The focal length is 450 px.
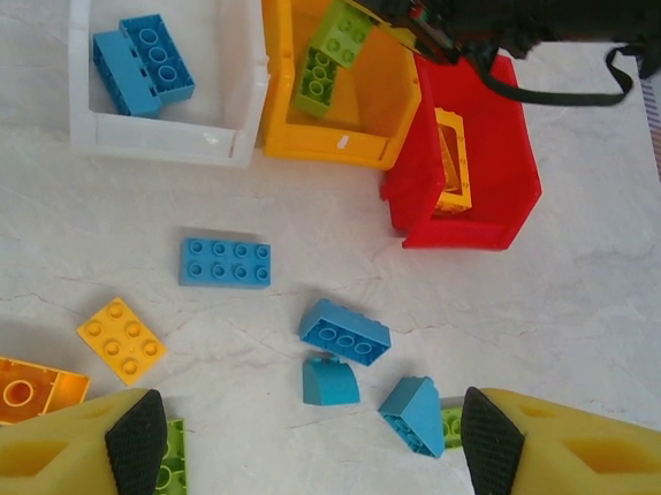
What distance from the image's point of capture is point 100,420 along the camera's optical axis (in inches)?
2.85

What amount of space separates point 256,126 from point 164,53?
93mm

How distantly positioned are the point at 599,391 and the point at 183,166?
483 mm

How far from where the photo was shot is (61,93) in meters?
0.312

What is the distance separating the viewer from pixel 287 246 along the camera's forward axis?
0.367 m

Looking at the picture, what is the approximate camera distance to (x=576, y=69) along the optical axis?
0.637 metres

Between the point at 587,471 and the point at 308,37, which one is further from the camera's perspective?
the point at 308,37

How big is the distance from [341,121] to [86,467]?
1.281 feet

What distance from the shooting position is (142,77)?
1.014 ft

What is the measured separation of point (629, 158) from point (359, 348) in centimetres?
52.9

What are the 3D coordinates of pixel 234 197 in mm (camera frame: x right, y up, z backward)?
(-76, 40, -355)

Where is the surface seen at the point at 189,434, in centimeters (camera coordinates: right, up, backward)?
(-9.5, -12.6, -30.0)

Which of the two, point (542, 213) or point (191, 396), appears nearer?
point (191, 396)

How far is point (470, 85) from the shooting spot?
44.6cm

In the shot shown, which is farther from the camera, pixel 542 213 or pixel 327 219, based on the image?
pixel 542 213

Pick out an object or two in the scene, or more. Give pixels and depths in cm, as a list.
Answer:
- red bin (489, 183): 44.2 cm
- flat blue plate (225, 261): 32.0 cm
- blue brick (342, 333): 34.3 cm
- white bin (167, 137): 30.1 cm

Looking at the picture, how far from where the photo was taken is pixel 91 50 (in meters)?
0.316

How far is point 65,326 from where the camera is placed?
28.1 centimetres
